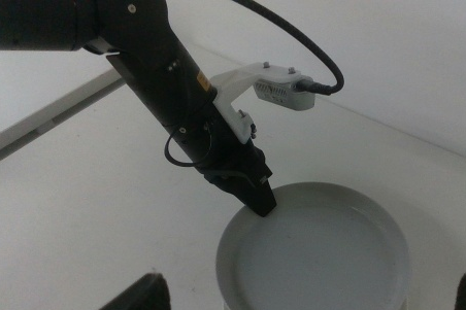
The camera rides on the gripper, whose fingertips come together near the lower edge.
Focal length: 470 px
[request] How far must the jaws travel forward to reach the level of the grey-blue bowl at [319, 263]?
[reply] Approx. 35 centimetres.
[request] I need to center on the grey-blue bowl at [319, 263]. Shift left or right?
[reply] Right.
